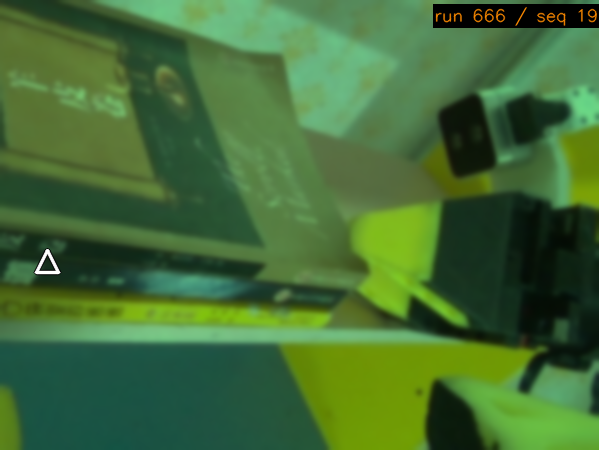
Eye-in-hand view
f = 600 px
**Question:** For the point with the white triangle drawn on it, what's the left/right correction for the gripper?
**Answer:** left: 58 millimeters

